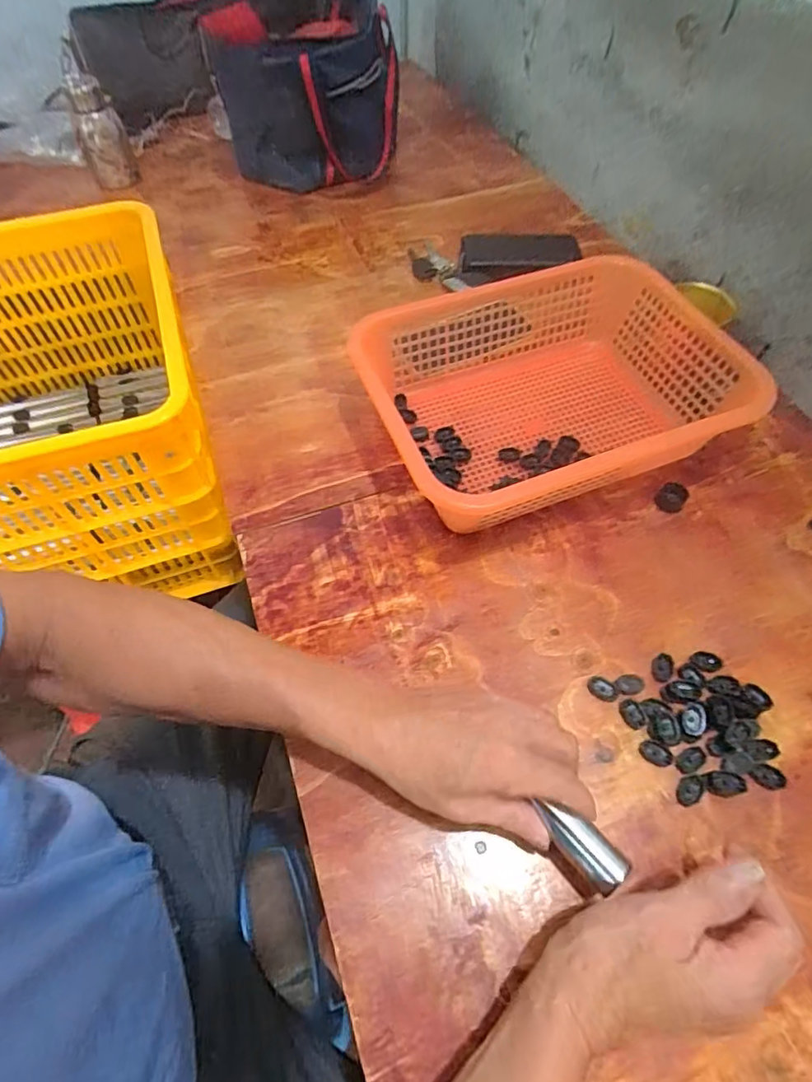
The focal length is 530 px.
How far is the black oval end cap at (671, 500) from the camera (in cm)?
50.8
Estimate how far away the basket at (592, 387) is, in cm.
51.9
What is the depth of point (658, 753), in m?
0.38
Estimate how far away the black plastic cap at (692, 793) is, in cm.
37.0
